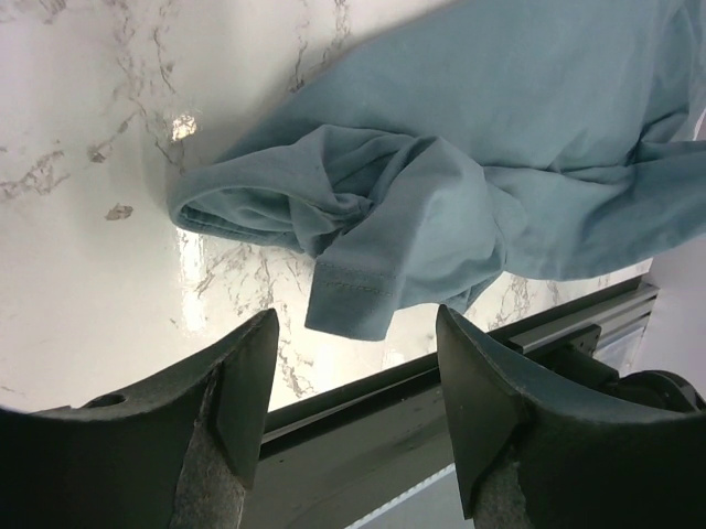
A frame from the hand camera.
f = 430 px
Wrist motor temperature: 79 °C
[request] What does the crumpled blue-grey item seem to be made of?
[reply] Soft fabric
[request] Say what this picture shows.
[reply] A crumpled blue-grey garment lies on a white marble-patterned surface in front of a pair of dark gripper fingers.
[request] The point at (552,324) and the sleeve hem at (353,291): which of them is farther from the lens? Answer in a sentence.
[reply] Between the sleeve hem at (353,291) and the point at (552,324), the one that lies farther from the camera is the point at (552,324).
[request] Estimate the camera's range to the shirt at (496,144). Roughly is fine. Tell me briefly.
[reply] The shirt at (496,144) is at a depth of 299 mm.
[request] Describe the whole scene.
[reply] A blue-grey piece of clothing is bunched up on a shiny white surface with grey and brown marble-like veins. Two dark gripper fingers reach in from the bottom of the view. Behind them, dark and metallic equipment runs along the edge of the surface.
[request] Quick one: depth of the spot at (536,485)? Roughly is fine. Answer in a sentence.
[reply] Seen from the camera, the spot at (536,485) lies at a depth of 66 mm.
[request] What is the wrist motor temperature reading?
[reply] 79 °C
